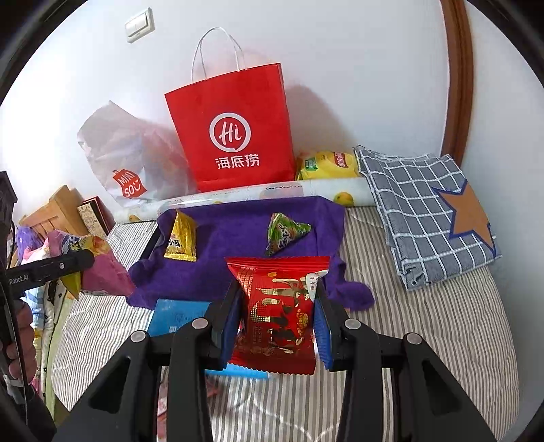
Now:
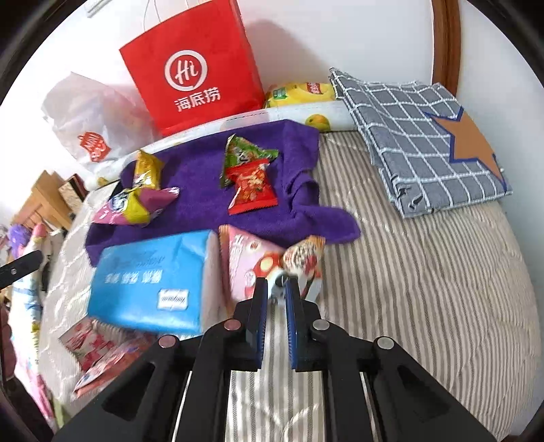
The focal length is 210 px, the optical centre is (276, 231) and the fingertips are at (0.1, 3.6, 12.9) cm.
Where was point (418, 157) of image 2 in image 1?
[423, 237]
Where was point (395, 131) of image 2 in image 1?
[407, 214]
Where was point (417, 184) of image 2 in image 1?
[420, 264]
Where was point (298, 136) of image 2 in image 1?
[329, 216]
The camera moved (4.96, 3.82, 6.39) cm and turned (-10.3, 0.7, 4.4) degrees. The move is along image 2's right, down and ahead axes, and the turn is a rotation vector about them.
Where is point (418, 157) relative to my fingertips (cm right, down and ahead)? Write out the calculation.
Same point in image 1: (423, 237)
Lens distortion: too large to triangulate
Estimated depth ≈ 21.7 cm
Right of the camera ≈ 18.6 cm
Down from the camera ≈ -9.7 cm
From the fingertips = (right, down, depth) − fingertips = (18.6, -9.7, 21.7) − (0.1, 3.6, 12.9) = (18.5, -13.3, 8.8) cm
Would closing now pinch that exact spot? no
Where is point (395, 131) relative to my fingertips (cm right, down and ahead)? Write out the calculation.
Same point in image 1: (407, 214)
Lens distortion: too large to triangulate
Estimated depth ≈ 23.8 cm
Right of the camera ≈ 16.9 cm
Down from the camera ≈ -14.1 cm
From the fingertips = (right, down, depth) − fingertips = (16.9, -14.1, 23.8) − (0.1, 3.6, 12.9) = (16.8, -17.7, 10.9) cm
Would closing now pinch that exact spot? no
